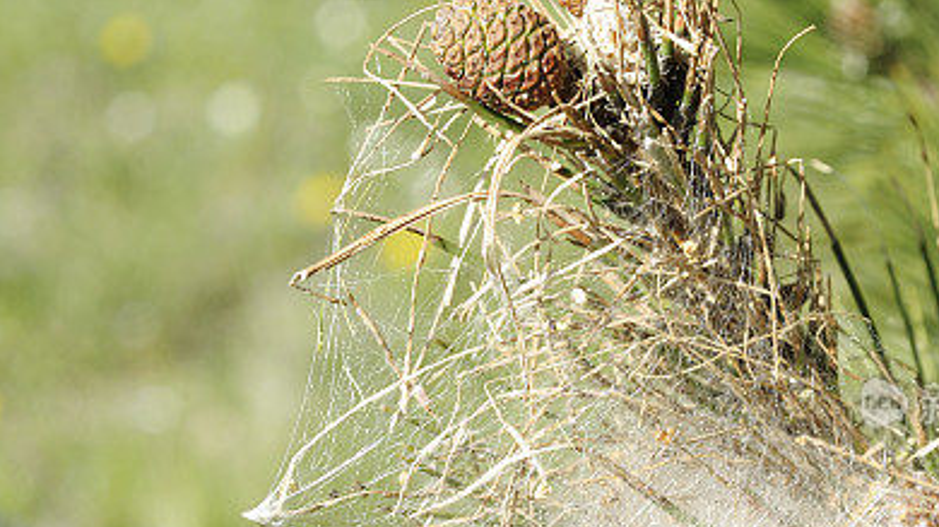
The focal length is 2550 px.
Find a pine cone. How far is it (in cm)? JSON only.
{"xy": [502, 54], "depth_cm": 41.6}
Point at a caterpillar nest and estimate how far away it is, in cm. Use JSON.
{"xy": [648, 436], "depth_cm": 44.0}
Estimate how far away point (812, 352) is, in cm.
44.8
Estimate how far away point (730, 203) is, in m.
0.426
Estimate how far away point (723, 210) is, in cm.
43.0
